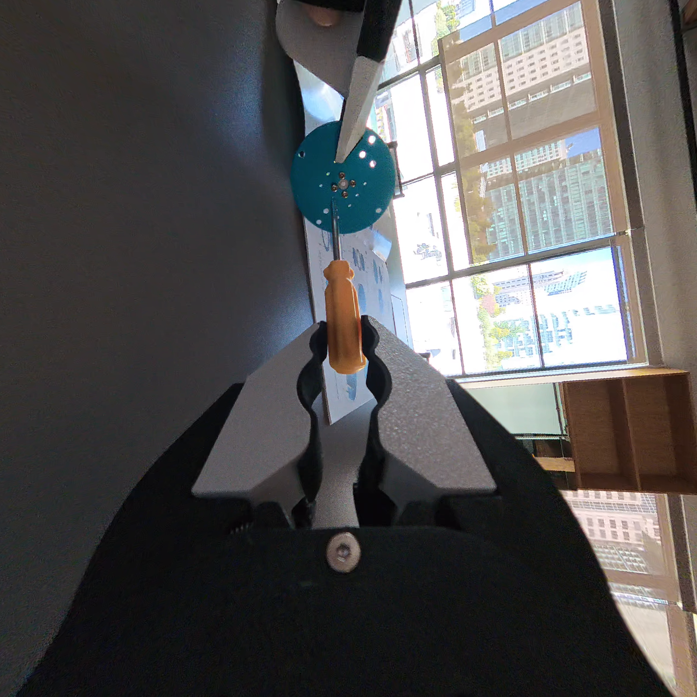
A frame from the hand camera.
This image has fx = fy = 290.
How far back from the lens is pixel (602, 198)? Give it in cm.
284.1 cm
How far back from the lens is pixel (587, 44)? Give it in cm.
280.5 cm
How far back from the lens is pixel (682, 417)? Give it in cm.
236.9 cm
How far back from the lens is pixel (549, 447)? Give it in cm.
296.9 cm
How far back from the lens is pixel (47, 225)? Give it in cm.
9.3 cm
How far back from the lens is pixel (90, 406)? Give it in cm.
9.8 cm
